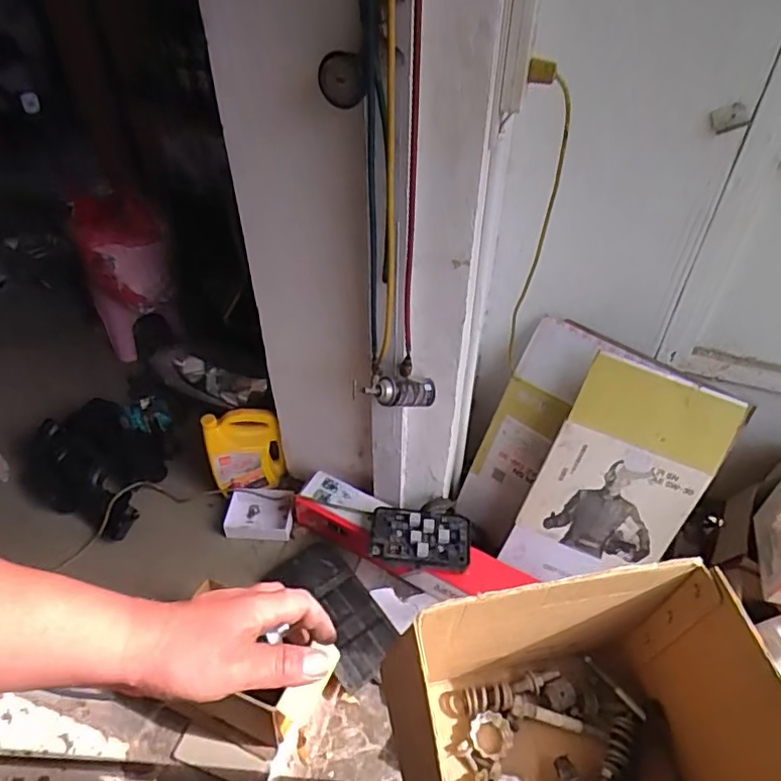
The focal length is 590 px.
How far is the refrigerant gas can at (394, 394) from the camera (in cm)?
123.2
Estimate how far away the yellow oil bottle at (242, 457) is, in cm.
167.9
